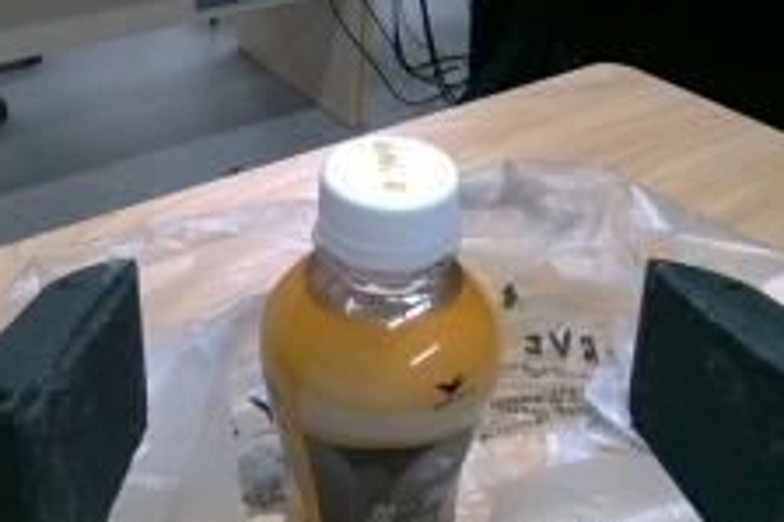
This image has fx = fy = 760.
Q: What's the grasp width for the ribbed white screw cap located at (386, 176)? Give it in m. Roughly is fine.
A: 0.03 m
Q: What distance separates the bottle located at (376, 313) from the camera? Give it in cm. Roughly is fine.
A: 16 cm
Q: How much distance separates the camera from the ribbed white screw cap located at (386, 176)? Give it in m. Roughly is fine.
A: 0.16 m
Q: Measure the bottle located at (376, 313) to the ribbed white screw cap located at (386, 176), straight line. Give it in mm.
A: 30 mm
